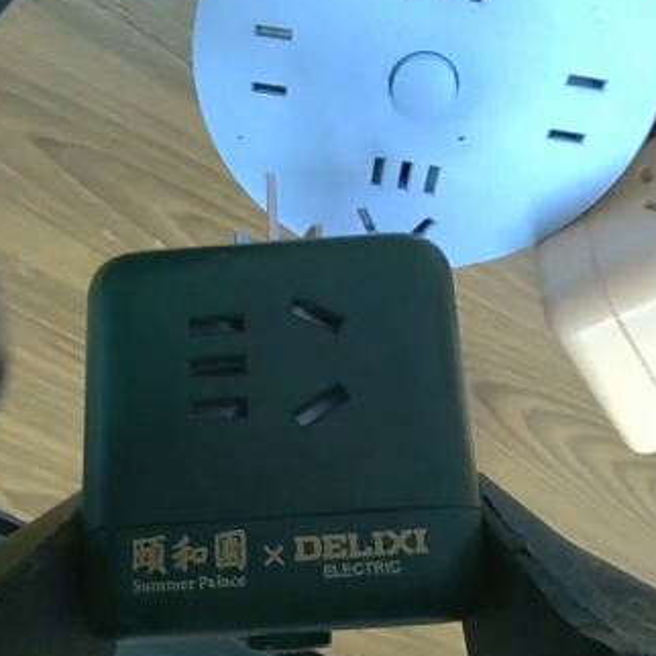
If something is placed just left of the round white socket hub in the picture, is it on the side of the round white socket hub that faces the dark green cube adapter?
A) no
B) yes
B

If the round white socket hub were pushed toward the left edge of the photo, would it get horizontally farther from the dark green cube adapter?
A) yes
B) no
B

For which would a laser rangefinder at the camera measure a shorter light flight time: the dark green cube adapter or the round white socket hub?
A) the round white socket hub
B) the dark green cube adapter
B

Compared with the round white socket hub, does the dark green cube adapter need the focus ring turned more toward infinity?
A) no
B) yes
A

